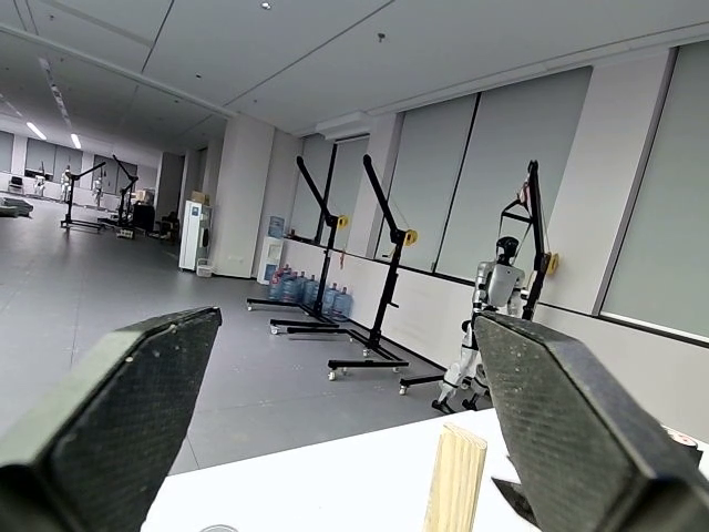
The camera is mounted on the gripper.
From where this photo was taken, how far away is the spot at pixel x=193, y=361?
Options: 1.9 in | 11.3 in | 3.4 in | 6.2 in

3.4 in

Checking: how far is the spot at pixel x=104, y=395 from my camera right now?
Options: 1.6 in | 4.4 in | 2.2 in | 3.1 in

2.2 in

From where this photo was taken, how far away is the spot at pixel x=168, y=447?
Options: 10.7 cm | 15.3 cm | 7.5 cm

7.5 cm

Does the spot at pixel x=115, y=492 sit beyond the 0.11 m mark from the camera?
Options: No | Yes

No

